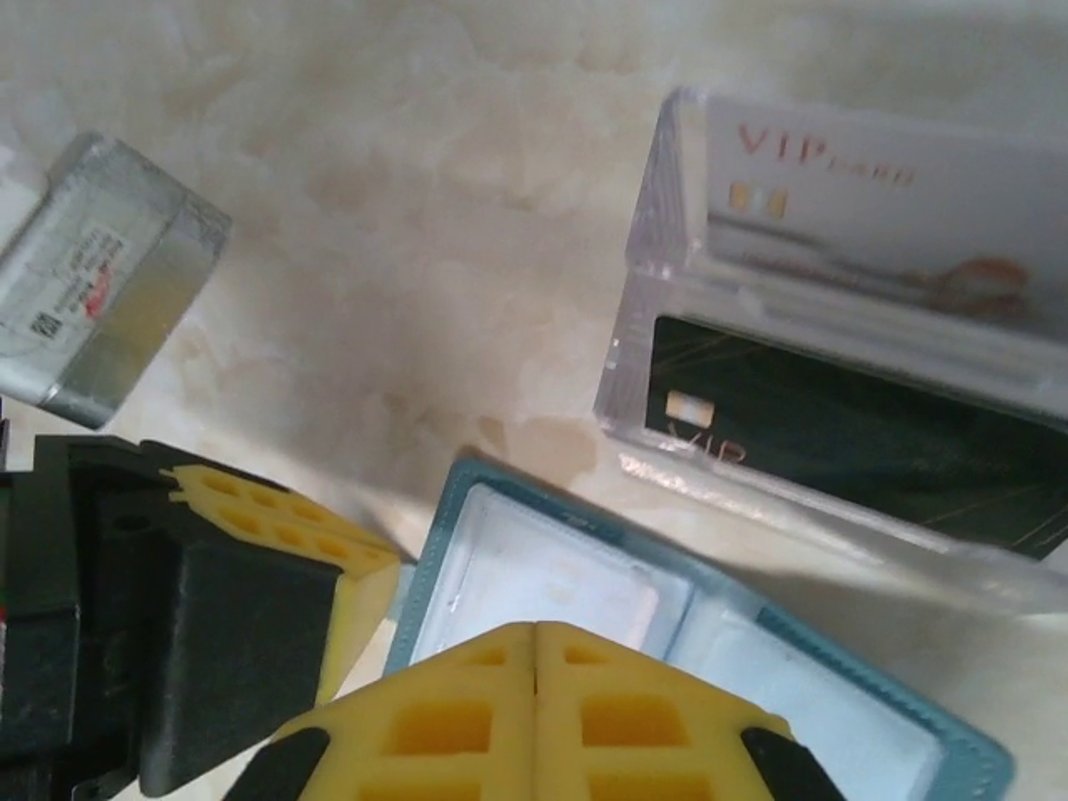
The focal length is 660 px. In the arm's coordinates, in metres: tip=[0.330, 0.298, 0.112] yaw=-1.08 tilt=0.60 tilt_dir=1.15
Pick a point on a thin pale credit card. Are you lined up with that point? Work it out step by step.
Thin pale credit card: at (940, 217)
Spot straight below the gripper: (672, 535)
Offset right in the image ≈ 0.058 m
Offset up in the image ≈ 0.069 m
Image right, in the arm's axes = (cos(yaw), sin(yaw)) = (cos(-1.08), sin(-1.08)) = (0.471, -0.882)
Image up, in the arm's axes = (-sin(yaw), cos(yaw)) = (0.882, 0.471)
Move = offset right × image right + offset up × image up = 0.058 × (0.471, -0.882) + 0.069 × (0.882, 0.471) = (0.088, -0.019) m
New position = tip + move = (0.330, 0.298) + (0.088, -0.019) = (0.418, 0.279) m
Length of the move = √(0.088² + (-0.019)²) = 0.090 m
Lined up (within 0.02 m)? 0.090 ≥ 0.02, so no
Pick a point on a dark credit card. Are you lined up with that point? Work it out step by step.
Dark credit card: at (958, 468)
Spot straight below the gripper: (672, 535)
Offset right in the image ≈ 0.063 m
Offset up in the image ≈ 0.023 m
Image right, in the arm's axes = (cos(yaw), sin(yaw)) = (cos(-1.08), sin(-1.08)) = (0.471, -0.882)
Image up, in the arm's axes = (-sin(yaw), cos(yaw)) = (0.882, 0.471)
Move = offset right × image right + offset up × image up = 0.063 × (0.471, -0.882) + 0.023 × (0.882, 0.471) = (0.050, -0.045) m
New position = tip + move = (0.330, 0.298) + (0.050, -0.045) = (0.380, 0.253) m
Length of the move = √(0.050² + (-0.045)²) = 0.067 m
Lined up (within 0.02 m)? 0.067 ≥ 0.02, so no
